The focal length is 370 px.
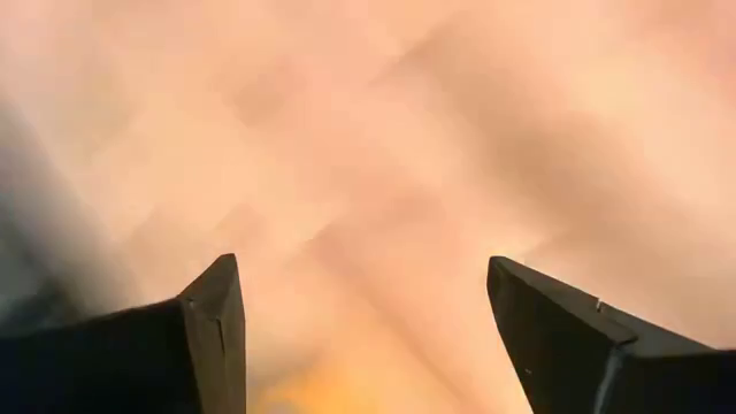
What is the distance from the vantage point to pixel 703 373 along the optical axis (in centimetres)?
4.4

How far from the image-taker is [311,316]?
29.4 cm

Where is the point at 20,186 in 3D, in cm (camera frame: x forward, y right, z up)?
(40.1, -38.4, 2.2)

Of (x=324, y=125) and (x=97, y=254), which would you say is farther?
(x=97, y=254)

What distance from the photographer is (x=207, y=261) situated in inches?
12.73

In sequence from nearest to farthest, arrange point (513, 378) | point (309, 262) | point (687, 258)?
point (687, 258) → point (513, 378) → point (309, 262)

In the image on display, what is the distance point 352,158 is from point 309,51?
82mm

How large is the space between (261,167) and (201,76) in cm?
9.1

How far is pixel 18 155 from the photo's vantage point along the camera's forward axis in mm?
396

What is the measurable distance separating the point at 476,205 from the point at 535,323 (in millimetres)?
164

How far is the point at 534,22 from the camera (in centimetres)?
21.6

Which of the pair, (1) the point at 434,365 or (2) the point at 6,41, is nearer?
(1) the point at 434,365

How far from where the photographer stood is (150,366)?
5.0cm

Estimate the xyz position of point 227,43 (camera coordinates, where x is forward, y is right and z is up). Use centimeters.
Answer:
(28.9, -11.5, 12.7)

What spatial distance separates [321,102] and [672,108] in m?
0.210

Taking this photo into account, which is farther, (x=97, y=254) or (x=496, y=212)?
(x=97, y=254)

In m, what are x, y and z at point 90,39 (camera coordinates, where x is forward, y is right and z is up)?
(0.339, -0.260, 0.153)

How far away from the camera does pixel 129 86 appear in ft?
1.081

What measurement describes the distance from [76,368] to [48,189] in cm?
45.6

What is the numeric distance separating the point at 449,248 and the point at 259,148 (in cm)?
16.3

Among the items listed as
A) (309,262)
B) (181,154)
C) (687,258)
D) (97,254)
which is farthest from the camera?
(97,254)

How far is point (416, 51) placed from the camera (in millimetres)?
240

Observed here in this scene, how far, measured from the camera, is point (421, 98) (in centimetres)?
24.3
